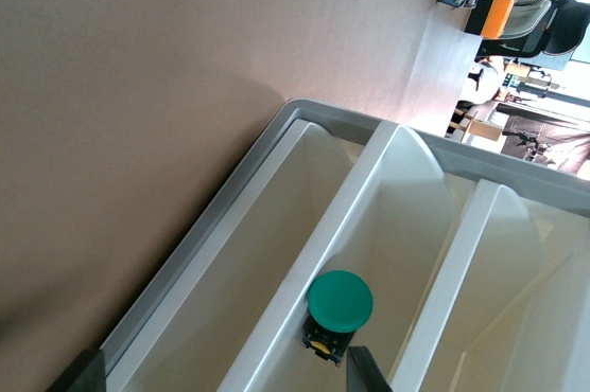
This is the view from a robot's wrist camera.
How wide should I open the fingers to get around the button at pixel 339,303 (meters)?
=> approximately 0.032 m
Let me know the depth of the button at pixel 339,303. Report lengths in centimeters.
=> approximately 22.4 cm
